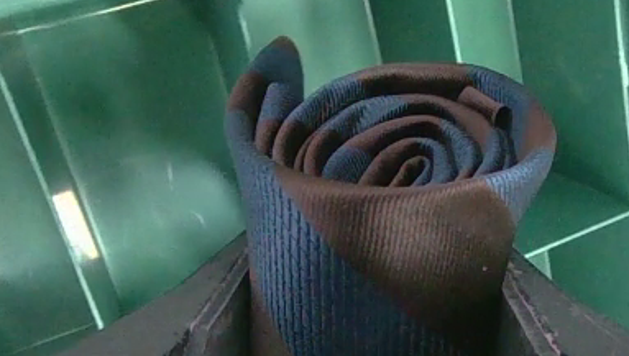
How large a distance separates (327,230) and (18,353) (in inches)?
8.00

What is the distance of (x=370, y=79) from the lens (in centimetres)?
13.2

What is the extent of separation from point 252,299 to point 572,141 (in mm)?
187

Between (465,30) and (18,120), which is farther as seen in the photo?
(465,30)

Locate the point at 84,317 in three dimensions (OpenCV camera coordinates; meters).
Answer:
(-0.082, 0.050, 0.267)

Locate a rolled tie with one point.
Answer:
(381,235)

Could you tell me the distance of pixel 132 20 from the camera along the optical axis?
0.797 ft

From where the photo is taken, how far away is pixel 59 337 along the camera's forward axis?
0.873ft

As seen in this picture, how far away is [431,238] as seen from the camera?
3.87 inches

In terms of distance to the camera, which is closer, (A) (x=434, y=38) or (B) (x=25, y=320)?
(A) (x=434, y=38)

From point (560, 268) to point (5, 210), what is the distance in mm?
227

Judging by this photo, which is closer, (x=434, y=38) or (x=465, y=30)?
(x=434, y=38)

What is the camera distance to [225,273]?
0.382 feet

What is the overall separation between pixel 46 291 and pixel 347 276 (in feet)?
0.620

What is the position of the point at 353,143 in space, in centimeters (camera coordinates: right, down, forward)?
(0.7, -0.6, 12.1)

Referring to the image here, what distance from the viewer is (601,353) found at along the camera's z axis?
0.258 ft

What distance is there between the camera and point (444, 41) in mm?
217

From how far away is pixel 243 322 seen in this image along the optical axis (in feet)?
0.389
